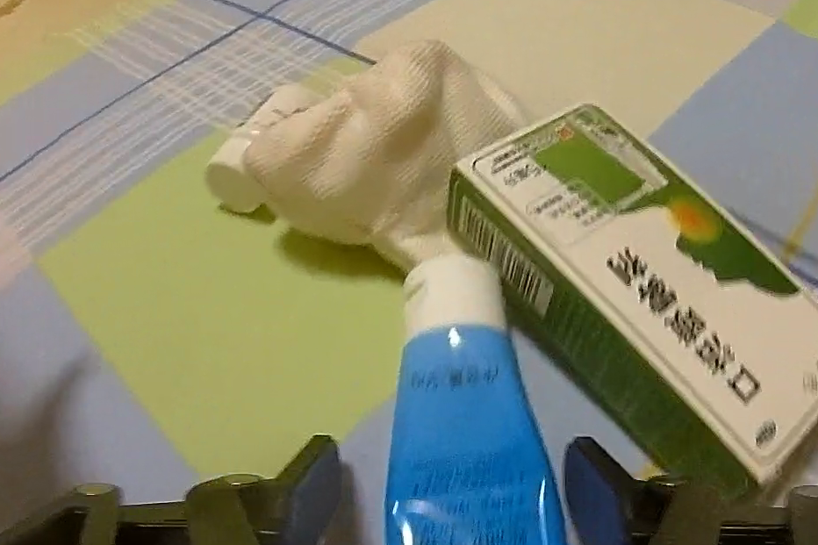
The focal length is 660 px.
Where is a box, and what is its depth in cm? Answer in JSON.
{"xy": [678, 322], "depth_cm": 15.3}
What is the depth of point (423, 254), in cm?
19.6
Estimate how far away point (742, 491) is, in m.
0.139
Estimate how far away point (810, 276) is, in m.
0.203
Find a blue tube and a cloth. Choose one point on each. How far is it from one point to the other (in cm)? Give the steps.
Blue tube: at (474, 520), depth ~ 12.8 cm
Cloth: at (356, 168), depth ~ 18.4 cm
Offset in the image plane ~ 8.8 cm
Depth offset = 18.4 - 12.8 = 5.6 cm
Total distance = sqrt(offset in the image plane**2 + depth offset**2) = sqrt(8.8**2 + 5.6**2) = 10.4 cm
